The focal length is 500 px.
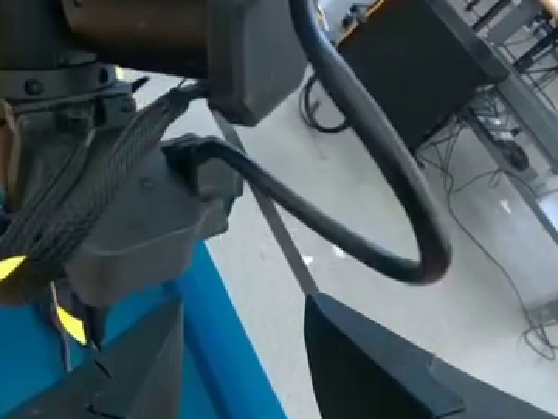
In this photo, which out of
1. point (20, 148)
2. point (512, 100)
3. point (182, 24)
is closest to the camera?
point (182, 24)

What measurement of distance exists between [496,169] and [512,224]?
0.31 metres

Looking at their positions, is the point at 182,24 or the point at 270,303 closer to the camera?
the point at 182,24

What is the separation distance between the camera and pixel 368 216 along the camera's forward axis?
2113 millimetres

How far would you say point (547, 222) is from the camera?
2588mm

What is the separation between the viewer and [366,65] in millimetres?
2314

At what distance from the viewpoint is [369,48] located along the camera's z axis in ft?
7.47

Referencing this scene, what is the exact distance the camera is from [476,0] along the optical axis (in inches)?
137.69

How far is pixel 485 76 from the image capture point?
6.898 ft

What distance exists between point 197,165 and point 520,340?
7.892 ft

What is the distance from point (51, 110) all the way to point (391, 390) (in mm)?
153

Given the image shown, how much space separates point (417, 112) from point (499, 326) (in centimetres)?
96.9

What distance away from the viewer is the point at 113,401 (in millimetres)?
58

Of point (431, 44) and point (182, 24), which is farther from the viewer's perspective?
point (431, 44)

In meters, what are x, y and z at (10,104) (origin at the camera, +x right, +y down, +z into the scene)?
(-0.094, -0.037, 0.165)

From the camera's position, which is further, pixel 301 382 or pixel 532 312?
pixel 532 312

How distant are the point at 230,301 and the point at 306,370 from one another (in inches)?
49.43

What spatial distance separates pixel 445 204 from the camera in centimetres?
254.5

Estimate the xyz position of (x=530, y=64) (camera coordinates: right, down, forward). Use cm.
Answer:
(112.1, -65.3, 247.3)

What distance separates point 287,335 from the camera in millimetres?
1556

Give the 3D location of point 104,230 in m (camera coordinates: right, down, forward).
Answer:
(-0.059, 0.007, 0.162)

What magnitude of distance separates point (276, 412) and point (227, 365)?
0.05 meters

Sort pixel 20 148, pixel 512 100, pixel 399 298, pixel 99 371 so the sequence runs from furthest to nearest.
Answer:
pixel 512 100 → pixel 399 298 → pixel 20 148 → pixel 99 371
